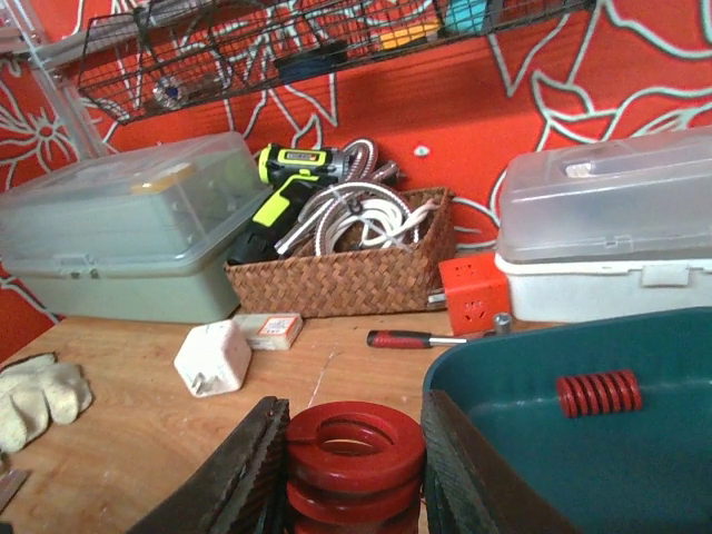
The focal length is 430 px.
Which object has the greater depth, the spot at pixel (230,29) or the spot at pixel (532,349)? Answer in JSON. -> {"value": "spot at pixel (230,29)"}
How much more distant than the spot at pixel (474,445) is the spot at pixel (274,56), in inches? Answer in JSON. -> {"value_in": 20.7}
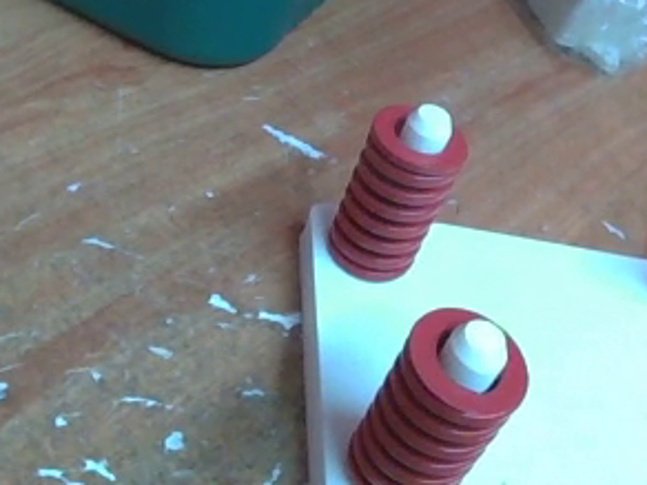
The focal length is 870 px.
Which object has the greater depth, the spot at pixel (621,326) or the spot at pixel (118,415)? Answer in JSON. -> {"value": "spot at pixel (621,326)"}
